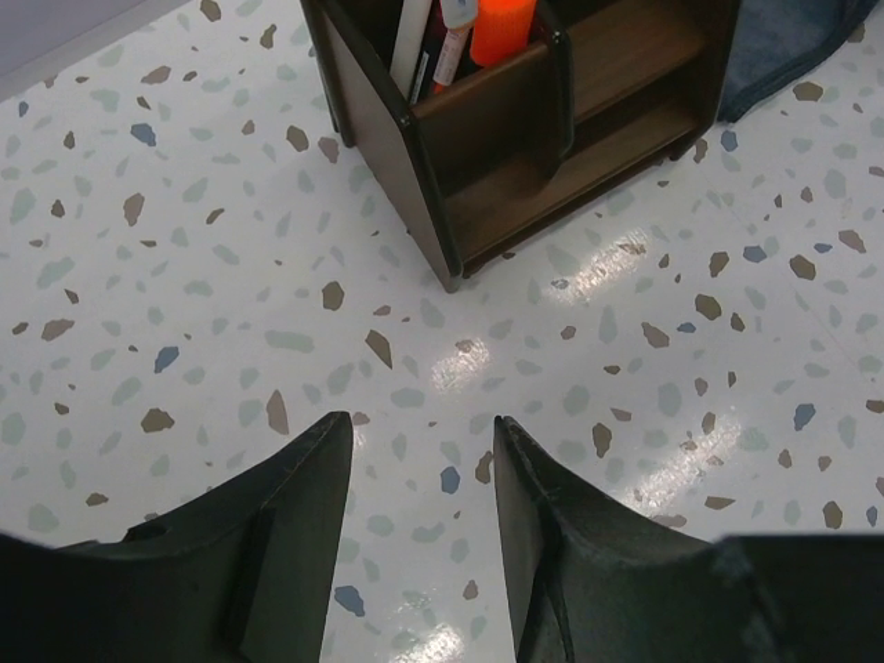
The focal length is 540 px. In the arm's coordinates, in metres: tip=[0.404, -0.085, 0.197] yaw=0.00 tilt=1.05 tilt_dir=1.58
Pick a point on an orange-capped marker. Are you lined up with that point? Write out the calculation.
Orange-capped marker: pixel (502, 28)
Going straight down, the gripper lands at: (438, 437)
Offset right in the image ≈ 0.029 m
Offset up in the image ≈ 0.161 m
Image right, in the arm's axes = (cos(yaw), sin(yaw)) = (cos(0.00), sin(0.00)) = (1.000, 0.000)
Image up, in the arm's axes = (-sin(yaw), cos(yaw)) = (0.000, 1.000)
Move = offset right * image right + offset up * image up = 0.029 * (1.000, 0.000) + 0.161 * (0.000, 1.000) = (0.029, 0.161) m
New position = tip + move = (0.404, -0.085) + (0.029, 0.161) = (0.433, 0.076) m
Distance to move = sqrt(0.029^2 + 0.161^2) = 0.164 m
Lined up (within 0.02 m)? 0.164 >= 0.02, so no
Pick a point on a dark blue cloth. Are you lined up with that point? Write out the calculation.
Dark blue cloth: pixel (783, 37)
Going straight down, the gripper lands at: (438, 437)
Offset right in the image ≈ 0.238 m
Offset up in the image ≈ 0.272 m
Image right, in the arm's axes = (cos(yaw), sin(yaw)) = (cos(0.00), sin(0.00)) = (1.000, 0.000)
Image up, in the arm's axes = (-sin(yaw), cos(yaw)) = (0.000, 1.000)
Move = offset right * image right + offset up * image up = 0.238 * (1.000, 0.000) + 0.272 * (0.000, 1.000) = (0.238, 0.272) m
New position = tip + move = (0.404, -0.085) + (0.238, 0.272) = (0.642, 0.187) m
Distance to move = sqrt(0.238^2 + 0.272^2) = 0.361 m
Lined up (within 0.02 m)? 0.361 >= 0.02, so no
